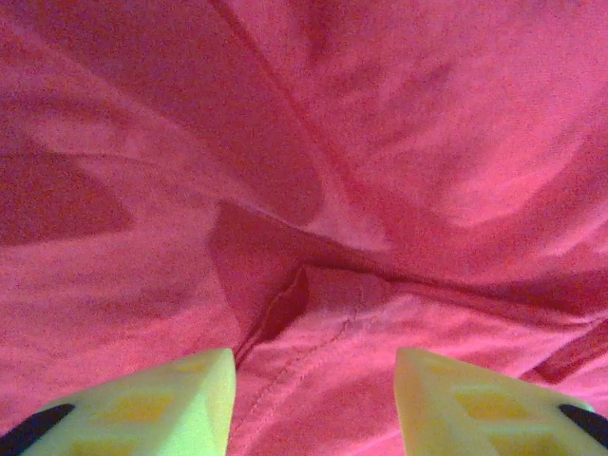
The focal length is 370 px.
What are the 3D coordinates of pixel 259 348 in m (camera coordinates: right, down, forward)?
(-0.015, 0.036, 0.112)

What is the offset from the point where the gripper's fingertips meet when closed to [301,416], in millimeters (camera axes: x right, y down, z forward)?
(-4, 32, 39)

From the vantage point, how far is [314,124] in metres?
0.087

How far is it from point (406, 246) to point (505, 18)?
58 mm

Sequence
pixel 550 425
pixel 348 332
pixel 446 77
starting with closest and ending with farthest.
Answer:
pixel 550 425, pixel 446 77, pixel 348 332

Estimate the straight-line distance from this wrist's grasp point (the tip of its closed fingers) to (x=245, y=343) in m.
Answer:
0.029

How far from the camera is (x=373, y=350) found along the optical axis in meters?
0.118

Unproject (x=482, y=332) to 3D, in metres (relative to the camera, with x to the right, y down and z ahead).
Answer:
(0.055, 0.033, 0.118)

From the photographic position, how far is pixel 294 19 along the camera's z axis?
7.4cm

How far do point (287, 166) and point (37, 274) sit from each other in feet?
0.217

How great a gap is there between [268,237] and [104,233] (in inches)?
1.55

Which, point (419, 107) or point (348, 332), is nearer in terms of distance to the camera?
point (419, 107)

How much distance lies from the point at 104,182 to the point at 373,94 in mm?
64

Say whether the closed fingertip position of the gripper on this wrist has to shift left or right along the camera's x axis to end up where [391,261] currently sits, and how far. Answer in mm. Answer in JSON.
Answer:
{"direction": "right", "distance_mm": 23}

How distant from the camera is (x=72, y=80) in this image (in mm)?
72

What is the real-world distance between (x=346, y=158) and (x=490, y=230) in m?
0.049

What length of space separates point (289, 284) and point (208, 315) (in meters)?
0.025

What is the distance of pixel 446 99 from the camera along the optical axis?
0.084 meters

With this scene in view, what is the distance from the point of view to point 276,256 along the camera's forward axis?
0.100 m

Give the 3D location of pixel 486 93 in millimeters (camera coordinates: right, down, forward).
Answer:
(41, -31, 84)

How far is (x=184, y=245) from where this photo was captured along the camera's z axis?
94 millimetres

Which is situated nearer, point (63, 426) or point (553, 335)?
point (63, 426)

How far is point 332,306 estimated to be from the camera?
10.5 cm

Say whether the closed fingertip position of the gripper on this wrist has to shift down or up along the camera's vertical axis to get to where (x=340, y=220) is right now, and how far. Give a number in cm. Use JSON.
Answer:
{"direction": "up", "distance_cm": 3.7}

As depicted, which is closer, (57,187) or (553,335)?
(57,187)

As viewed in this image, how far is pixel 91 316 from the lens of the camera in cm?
10.0

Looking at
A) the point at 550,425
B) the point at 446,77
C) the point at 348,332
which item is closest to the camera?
the point at 550,425
